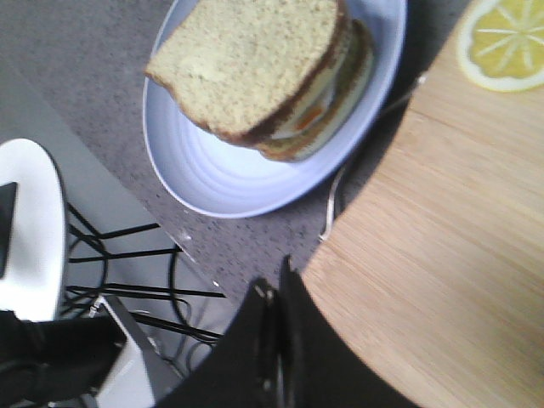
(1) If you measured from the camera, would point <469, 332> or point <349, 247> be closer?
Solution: point <469, 332>
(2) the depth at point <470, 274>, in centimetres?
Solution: 19.9 cm
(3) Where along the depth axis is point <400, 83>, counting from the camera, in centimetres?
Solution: 25.0 cm
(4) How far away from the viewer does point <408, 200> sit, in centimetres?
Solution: 22.2 cm
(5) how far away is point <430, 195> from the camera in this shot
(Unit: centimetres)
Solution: 21.5 cm
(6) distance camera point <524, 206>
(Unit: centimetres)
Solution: 19.1 cm
